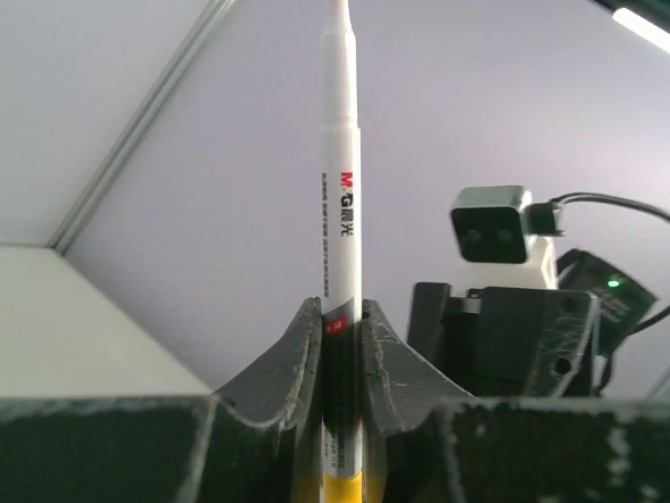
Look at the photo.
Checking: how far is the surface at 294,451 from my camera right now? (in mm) 63
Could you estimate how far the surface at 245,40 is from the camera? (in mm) 946
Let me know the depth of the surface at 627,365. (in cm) 78.1
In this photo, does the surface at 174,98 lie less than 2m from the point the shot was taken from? yep
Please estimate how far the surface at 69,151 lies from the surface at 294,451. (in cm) 97.1
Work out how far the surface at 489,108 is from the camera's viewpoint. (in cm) 84.4
